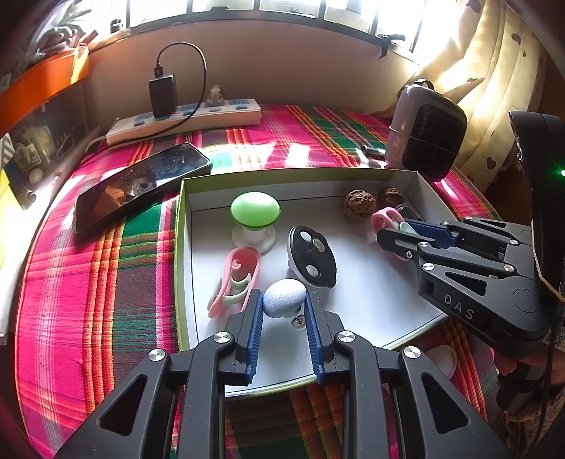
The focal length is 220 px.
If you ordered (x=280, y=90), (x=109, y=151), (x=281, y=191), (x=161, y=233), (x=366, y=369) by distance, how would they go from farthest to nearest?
1. (x=280, y=90)
2. (x=109, y=151)
3. (x=281, y=191)
4. (x=161, y=233)
5. (x=366, y=369)

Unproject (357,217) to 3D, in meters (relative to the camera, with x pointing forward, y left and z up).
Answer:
(0.177, -0.064, 0.019)

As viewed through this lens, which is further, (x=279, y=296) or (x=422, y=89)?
(x=422, y=89)

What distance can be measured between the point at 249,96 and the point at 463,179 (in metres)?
0.498

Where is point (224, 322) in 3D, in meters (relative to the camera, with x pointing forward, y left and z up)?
(0.123, 0.035, -0.050)

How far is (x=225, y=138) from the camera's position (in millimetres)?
268

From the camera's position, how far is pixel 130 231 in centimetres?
15.6

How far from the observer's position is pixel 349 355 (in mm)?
70

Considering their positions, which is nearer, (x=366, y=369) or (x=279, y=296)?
(x=366, y=369)

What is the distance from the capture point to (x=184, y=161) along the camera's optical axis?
0.207 metres

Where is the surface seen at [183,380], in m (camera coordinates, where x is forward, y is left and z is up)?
(0.062, 0.037, -0.052)

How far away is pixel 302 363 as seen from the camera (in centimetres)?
11.4

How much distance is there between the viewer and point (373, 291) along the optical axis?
0.490ft

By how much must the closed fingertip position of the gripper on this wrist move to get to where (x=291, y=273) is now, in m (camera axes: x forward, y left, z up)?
(0.021, -0.007, 0.011)

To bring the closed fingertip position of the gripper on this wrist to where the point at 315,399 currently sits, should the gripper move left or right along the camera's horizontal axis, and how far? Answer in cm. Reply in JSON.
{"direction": "right", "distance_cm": 2.0}

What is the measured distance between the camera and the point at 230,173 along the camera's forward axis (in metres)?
0.158

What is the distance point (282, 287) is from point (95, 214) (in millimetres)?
188

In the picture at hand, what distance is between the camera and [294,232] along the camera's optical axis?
0.143 meters

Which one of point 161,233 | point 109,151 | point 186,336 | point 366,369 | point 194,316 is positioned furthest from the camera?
point 109,151

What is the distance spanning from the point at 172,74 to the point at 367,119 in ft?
1.360

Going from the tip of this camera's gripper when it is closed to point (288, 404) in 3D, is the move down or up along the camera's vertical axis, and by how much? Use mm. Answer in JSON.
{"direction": "down", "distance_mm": 59}

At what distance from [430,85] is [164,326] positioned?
422mm

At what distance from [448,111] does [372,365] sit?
298 mm

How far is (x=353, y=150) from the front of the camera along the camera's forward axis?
0.288m

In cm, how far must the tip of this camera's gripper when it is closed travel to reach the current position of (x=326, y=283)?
3.0

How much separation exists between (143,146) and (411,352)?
0.362 metres

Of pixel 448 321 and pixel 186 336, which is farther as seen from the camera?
pixel 448 321
